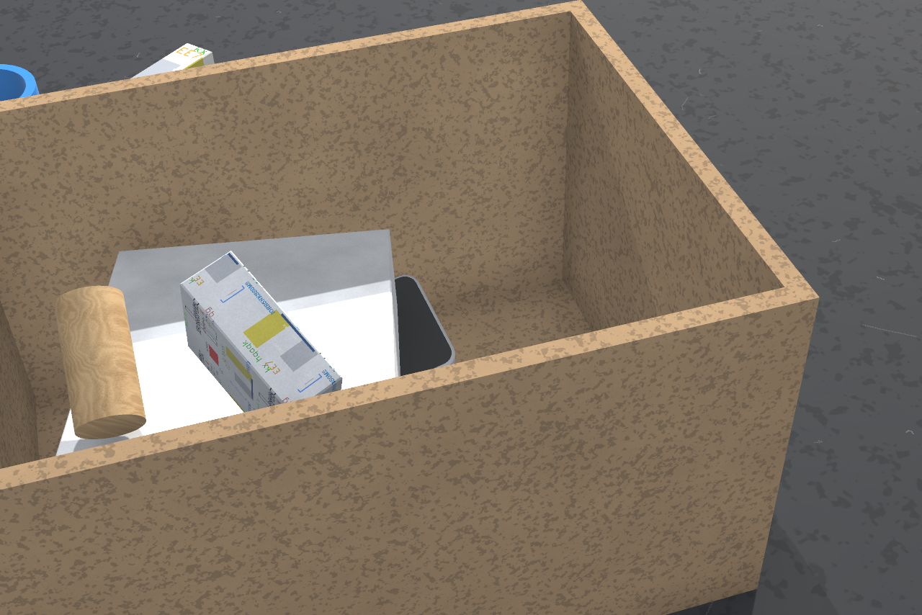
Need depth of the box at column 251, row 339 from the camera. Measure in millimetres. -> 547 millimetres
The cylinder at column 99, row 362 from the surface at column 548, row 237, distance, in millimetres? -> 381 millimetres
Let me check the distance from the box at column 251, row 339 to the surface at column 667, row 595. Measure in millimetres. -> 287 millimetres
